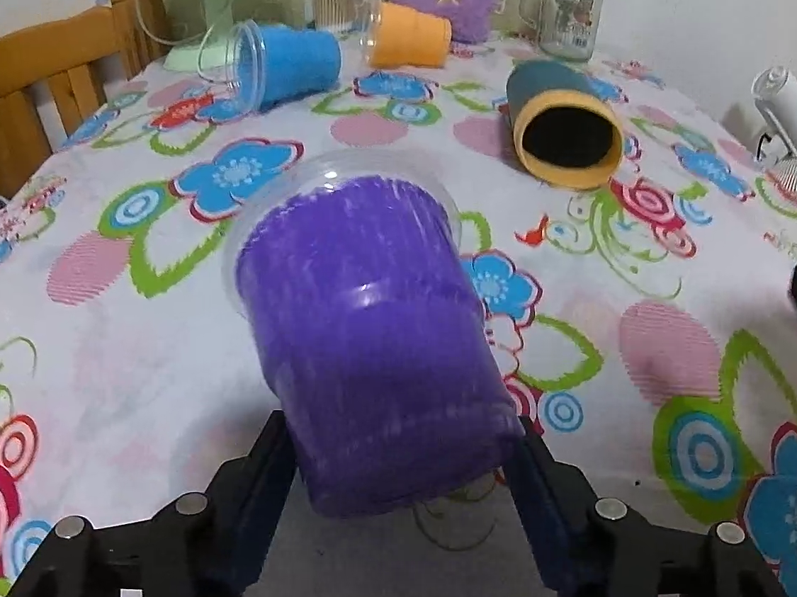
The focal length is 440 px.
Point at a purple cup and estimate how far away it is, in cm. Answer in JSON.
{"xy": [372, 345], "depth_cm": 9.1}
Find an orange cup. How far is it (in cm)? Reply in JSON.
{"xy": [411, 35], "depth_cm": 34.8}
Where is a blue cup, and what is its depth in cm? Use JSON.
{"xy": [290, 66], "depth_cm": 28.8}
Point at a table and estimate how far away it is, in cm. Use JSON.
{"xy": [181, 352], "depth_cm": 15.9}
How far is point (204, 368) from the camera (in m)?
0.154
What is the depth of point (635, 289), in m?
0.186
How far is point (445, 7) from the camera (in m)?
0.433
